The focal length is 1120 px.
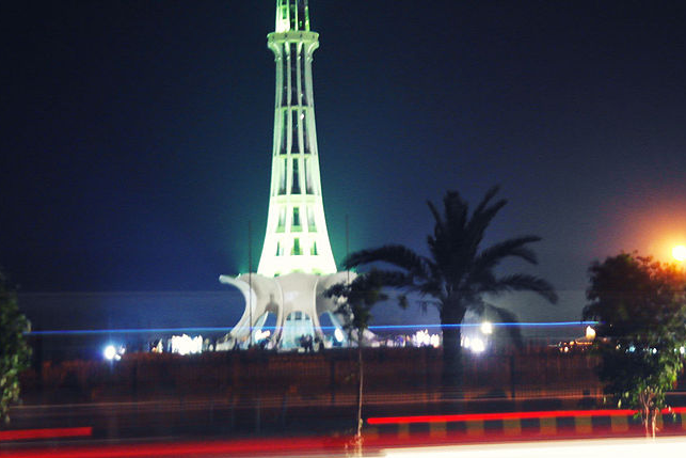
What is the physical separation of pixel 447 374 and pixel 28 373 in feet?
38.9

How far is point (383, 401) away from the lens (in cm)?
2569

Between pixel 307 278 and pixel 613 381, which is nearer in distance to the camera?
pixel 613 381

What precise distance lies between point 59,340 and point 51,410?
1096 centimetres

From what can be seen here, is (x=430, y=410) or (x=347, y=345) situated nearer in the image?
(x=430, y=410)

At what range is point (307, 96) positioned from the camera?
4946 centimetres

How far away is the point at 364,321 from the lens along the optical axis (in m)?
22.1

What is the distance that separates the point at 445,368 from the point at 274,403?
4295 millimetres

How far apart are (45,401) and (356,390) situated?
24.3 ft

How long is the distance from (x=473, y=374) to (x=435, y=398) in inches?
129

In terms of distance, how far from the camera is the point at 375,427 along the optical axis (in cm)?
2064

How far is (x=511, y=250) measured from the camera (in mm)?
30773

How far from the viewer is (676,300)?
16.5 metres

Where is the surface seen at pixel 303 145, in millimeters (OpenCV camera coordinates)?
(-1749, -3701, 49846)

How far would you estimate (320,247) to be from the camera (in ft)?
168

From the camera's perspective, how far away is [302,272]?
5017 centimetres

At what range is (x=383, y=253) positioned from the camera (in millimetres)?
30935

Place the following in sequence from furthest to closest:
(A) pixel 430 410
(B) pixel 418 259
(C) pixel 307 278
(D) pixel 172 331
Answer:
(C) pixel 307 278
(D) pixel 172 331
(B) pixel 418 259
(A) pixel 430 410

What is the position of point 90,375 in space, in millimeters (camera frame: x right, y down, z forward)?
(-6593, 3818, 29521)

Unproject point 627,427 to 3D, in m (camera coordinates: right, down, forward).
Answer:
(5.38, 3.75, 20.89)

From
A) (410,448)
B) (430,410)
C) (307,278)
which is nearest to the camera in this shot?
(410,448)

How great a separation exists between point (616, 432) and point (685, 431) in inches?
49.7
